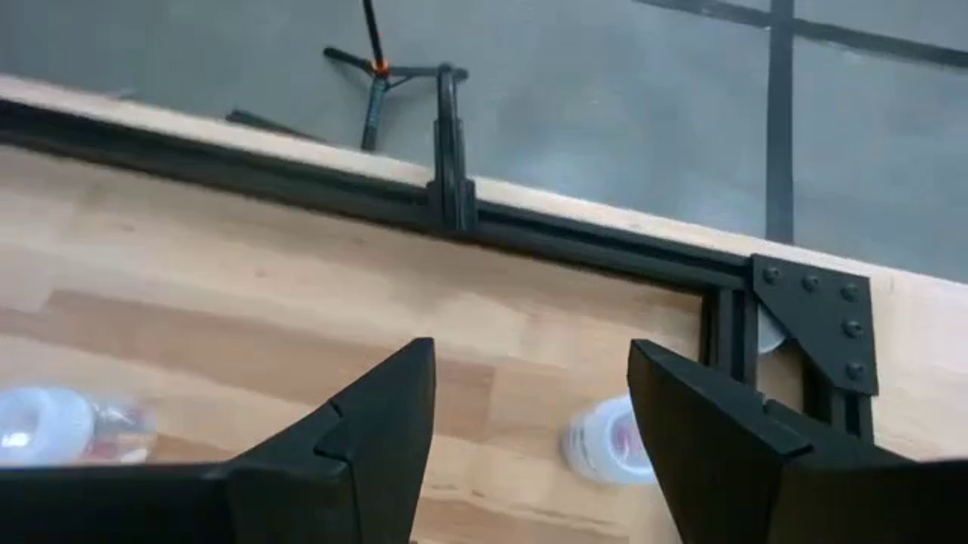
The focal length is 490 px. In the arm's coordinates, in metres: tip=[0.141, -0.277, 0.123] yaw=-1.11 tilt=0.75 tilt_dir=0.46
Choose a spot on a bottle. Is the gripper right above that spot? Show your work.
Bottle: pixel (611, 440)
Going straight down, the gripper lands at: (513, 420)
Offset right in the picture: about 0.034 m
Offset up in the picture: about -0.012 m
Picture right, in the arm's axes = (cos(yaw), sin(yaw)) = (cos(-1.11), sin(-1.11)) = (0.445, -0.896)
Picture up, in the arm's axes = (-sin(yaw), cos(yaw)) = (0.896, 0.445)
Move = offset right * picture right + offset up * picture up = 0.034 * (0.445, -0.896) + (-0.012) * (0.896, 0.445) = (0.004, -0.036) m
Target = tip + move = (0.141, -0.277) + (0.004, -0.036) = (0.145, -0.313) m
Length of the move = sqrt(0.004^2 + (-0.036)^2) = 0.036 m
Lined up (within 0.02 m)? 0.036 >= 0.02, so no
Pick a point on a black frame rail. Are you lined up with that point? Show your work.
Black frame rail: pixel (575, 241)
Going straight down, the gripper lands at: (513, 420)
Offset right in the picture: about 0.033 m
Offset up in the picture: about 0.089 m
Picture right, in the arm's axes = (cos(yaw), sin(yaw)) = (cos(-1.11), sin(-1.11)) = (0.445, -0.896)
Picture up, in the arm's axes = (-sin(yaw), cos(yaw)) = (0.896, 0.445)
Move = offset right * picture right + offset up * picture up = 0.033 * (0.445, -0.896) + 0.089 * (0.896, 0.445) = (0.094, 0.010) m
Target = tip + move = (0.141, -0.277) + (0.094, 0.010) = (0.235, -0.267) m
Length of the move = sqrt(0.094^2 + 0.010^2) = 0.095 m
Lined up (within 0.02 m)? 0.095 >= 0.02, so no
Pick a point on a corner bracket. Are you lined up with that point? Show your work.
Corner bracket: pixel (806, 316)
Going straight down, the gripper lands at: (513, 420)
Offset right in the picture: about 0.141 m
Offset up in the picture: about 0.046 m
Picture right, in the arm's axes = (cos(yaw), sin(yaw)) = (cos(-1.11), sin(-1.11)) = (0.445, -0.896)
Picture up, in the arm's axes = (-sin(yaw), cos(yaw)) = (0.896, 0.445)
Move = offset right * picture right + offset up * picture up = 0.141 * (0.445, -0.896) + 0.046 * (0.896, 0.445) = (0.104, -0.106) m
Target = tip + move = (0.141, -0.277) + (0.104, -0.106) = (0.245, -0.383) m
Length of the move = sqrt(0.104^2 + (-0.106)^2) = 0.148 m
Lined up (within 0.02 m)? 0.148 >= 0.02, so no
